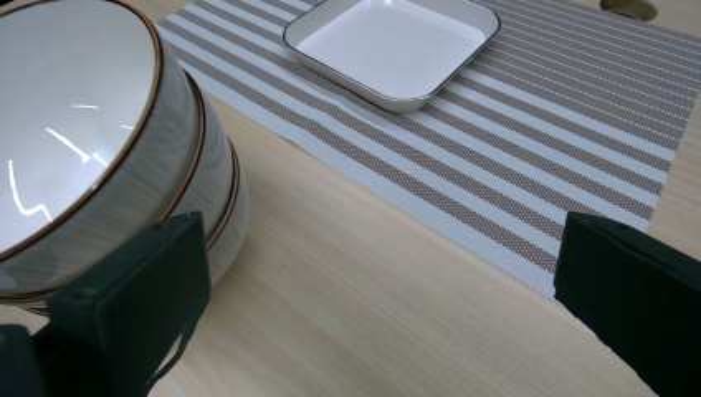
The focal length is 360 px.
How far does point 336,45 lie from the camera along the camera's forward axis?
0.326 meters

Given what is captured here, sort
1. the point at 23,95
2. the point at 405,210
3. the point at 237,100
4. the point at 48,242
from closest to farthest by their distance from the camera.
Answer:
1. the point at 48,242
2. the point at 23,95
3. the point at 405,210
4. the point at 237,100

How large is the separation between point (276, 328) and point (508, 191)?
0.167 metres

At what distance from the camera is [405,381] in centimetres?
17.7

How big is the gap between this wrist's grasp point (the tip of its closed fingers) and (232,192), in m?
0.079

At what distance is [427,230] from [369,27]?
0.219 metres

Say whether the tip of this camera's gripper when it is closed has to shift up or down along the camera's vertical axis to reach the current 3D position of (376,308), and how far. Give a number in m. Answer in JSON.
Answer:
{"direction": "down", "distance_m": 0.054}

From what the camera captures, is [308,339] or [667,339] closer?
[667,339]

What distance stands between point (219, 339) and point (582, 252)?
0.178 metres

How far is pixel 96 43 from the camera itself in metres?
0.144

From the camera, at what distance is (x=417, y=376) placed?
178 millimetres

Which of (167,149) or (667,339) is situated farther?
(167,149)

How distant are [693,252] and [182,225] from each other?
0.270 metres

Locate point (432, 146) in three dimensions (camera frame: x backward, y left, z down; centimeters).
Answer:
(-25.8, -5.9, -3.7)

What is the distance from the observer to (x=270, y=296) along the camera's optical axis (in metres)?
0.204

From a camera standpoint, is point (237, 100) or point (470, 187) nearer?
point (470, 187)

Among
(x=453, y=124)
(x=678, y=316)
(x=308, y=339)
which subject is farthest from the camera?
(x=453, y=124)

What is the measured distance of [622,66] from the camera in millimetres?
298

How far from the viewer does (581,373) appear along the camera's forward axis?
6.93 inches

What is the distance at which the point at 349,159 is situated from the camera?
0.836 ft

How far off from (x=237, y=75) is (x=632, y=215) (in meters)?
0.311

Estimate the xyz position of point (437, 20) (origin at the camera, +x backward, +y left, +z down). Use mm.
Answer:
(-340, -83, -168)

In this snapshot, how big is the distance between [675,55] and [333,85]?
0.954ft

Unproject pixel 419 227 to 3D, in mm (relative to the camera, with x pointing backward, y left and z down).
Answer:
(-223, -43, 18)

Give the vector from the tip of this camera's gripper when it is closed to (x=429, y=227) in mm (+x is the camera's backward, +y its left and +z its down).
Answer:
(-111, -40, 12)

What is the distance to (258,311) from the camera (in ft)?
0.654

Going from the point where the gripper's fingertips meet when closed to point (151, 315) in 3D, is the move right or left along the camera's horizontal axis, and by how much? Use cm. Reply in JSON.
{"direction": "left", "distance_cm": 4.5}
